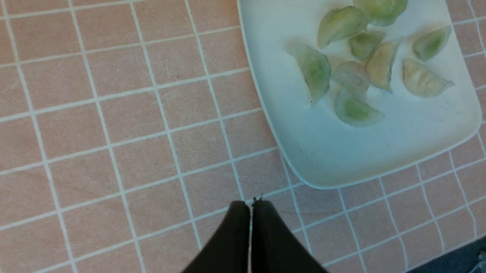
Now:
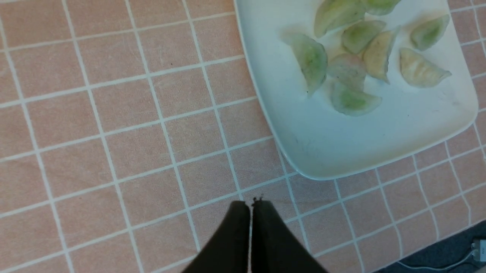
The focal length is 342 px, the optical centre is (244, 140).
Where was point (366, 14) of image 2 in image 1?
[369, 25]
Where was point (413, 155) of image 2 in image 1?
[417, 165]
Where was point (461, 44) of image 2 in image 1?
[464, 55]
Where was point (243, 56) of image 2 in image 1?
[247, 67]
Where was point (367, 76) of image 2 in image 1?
[370, 86]
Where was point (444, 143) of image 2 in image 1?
[448, 153]
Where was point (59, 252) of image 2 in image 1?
[66, 262]
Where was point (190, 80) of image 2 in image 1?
[195, 92]
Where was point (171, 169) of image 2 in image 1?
[177, 179]
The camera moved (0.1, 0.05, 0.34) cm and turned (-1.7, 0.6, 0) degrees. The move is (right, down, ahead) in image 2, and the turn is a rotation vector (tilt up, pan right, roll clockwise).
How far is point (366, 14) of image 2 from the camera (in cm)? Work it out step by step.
Same point in image 1: (369, 25)
Lens distortion: small
Without the rotation = (369, 25) rotated by (1.7, -0.6, 0) degrees = (366, 14)
Disparity in x = 366 − 366 = 0 px, too small to triangulate
Depth ≈ 35.0 cm
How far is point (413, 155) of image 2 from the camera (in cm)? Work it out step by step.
Same point in image 1: (417, 165)
Lens distortion: small
Without the rotation = (417, 165) rotated by (1.7, -0.6, 0) degrees = (412, 155)
Disparity in x = 412 − 413 = -1 px, too small to triangulate
Depth ≈ 36.5 cm
